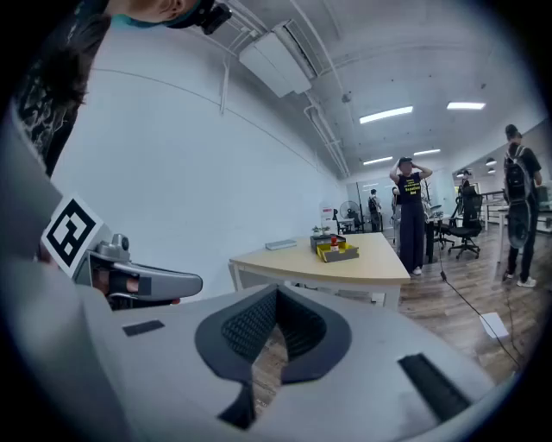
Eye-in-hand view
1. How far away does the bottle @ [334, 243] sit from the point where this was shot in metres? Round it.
approx. 0.7m
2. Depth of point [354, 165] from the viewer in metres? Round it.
approx. 5.0m
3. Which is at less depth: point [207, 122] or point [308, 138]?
point [207, 122]
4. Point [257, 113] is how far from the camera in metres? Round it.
approx. 1.5m
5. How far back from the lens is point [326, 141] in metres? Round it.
approx. 2.8m
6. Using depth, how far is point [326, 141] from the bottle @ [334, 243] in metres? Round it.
approx. 3.1m
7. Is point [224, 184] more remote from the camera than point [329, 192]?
no
